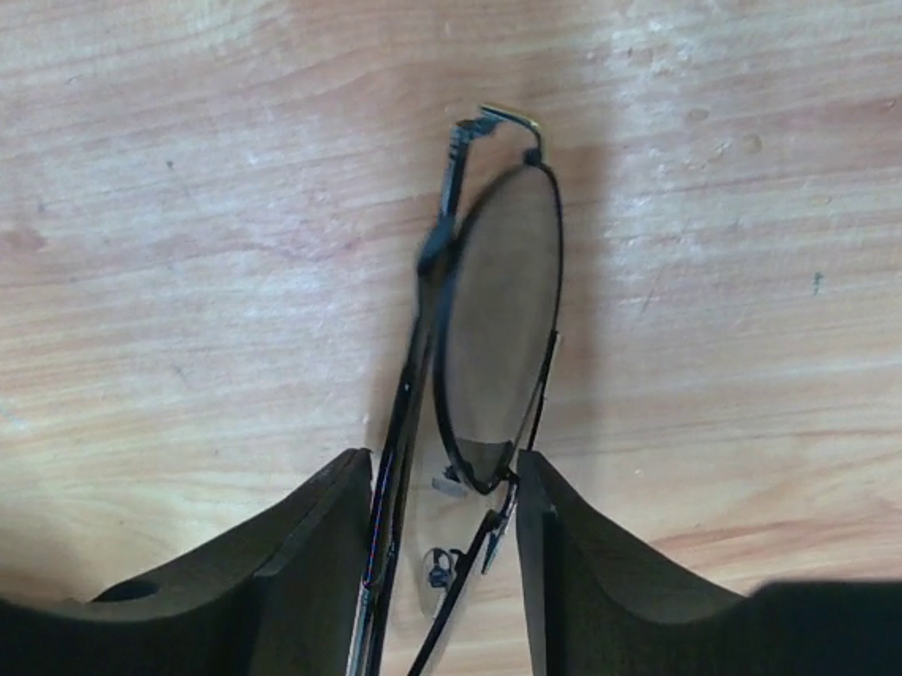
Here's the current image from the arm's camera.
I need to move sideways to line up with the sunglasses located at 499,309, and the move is 12 millimetres right.
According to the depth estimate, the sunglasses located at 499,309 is 136 millimetres from the camera.
